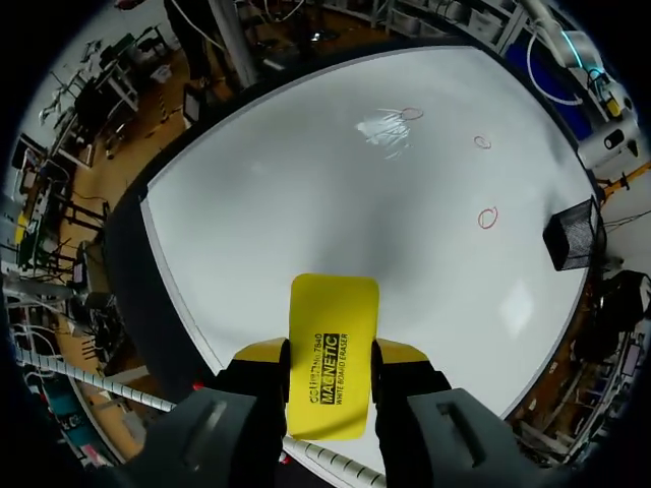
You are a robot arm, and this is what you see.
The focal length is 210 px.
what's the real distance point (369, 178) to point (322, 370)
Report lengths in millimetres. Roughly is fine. The vector from point (369, 178) to point (322, 370) has a length of 185mm.
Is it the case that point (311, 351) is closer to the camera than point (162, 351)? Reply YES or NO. YES.
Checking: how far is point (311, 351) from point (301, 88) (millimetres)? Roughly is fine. Straight-line distance, point (311, 351) to point (301, 88): 314mm.
